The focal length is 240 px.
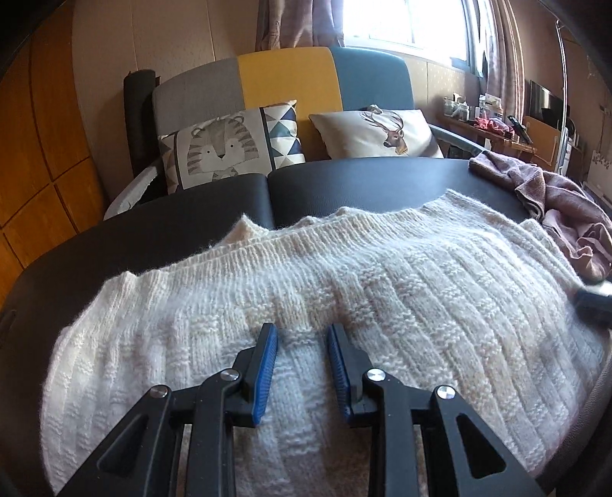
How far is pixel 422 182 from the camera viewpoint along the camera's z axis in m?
0.342

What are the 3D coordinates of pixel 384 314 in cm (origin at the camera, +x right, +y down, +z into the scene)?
(4.0, 3.3, 11.2)

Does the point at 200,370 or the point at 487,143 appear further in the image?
the point at 487,143

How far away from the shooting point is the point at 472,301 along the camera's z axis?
108 mm

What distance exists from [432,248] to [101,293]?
286 mm

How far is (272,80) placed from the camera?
0.740 metres

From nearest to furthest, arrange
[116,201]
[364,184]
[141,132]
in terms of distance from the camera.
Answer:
1. [364,184]
2. [116,201]
3. [141,132]

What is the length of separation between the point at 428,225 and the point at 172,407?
218 mm

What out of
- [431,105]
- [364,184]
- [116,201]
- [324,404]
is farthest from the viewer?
[431,105]

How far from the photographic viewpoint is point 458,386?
7.6 cm

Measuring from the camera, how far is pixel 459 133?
3.704ft

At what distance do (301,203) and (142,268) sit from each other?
219 millimetres

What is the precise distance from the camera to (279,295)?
13.4cm

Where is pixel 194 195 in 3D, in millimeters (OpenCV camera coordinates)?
(-193, -95, 373)

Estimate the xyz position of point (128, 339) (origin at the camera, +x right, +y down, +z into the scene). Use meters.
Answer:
(-0.119, 0.059, 0.115)

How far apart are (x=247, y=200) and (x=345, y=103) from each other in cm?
76.7

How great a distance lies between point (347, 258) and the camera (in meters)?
0.156

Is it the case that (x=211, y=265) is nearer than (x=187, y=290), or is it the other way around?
(x=187, y=290)

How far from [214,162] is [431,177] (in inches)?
26.01

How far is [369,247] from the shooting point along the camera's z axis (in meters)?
0.166

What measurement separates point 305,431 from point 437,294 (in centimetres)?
9.8

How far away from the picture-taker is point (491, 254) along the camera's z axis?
13.9 centimetres
